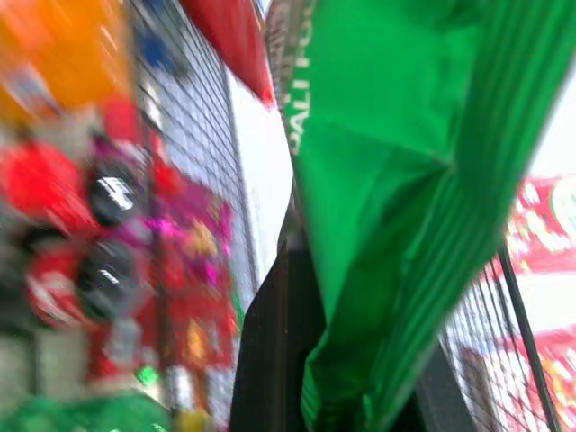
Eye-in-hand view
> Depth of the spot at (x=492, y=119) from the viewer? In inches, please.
Looks like 2.1 inches.
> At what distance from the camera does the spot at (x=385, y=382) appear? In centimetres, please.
That's 6.0 centimetres.
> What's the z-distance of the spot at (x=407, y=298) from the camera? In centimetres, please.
The depth is 6.2 centimetres.
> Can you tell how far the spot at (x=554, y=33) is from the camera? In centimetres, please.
Depth: 4.6 centimetres.
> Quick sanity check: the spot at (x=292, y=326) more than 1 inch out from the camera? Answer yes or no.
Yes.
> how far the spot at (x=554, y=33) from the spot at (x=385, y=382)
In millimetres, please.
About 57 millimetres apart.
